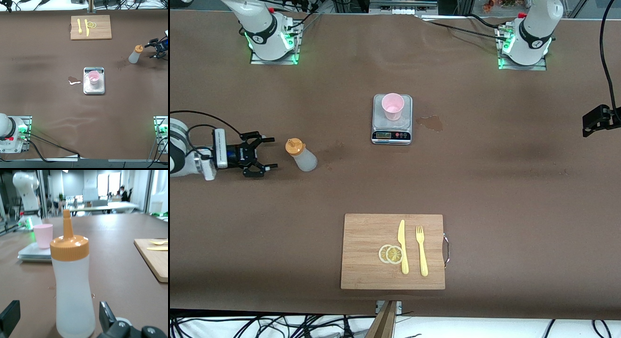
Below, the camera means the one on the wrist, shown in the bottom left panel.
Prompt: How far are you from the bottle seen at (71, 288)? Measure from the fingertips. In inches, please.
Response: Measured from the fingertips, the bottle seen at (71, 288) is 1.0 in away.

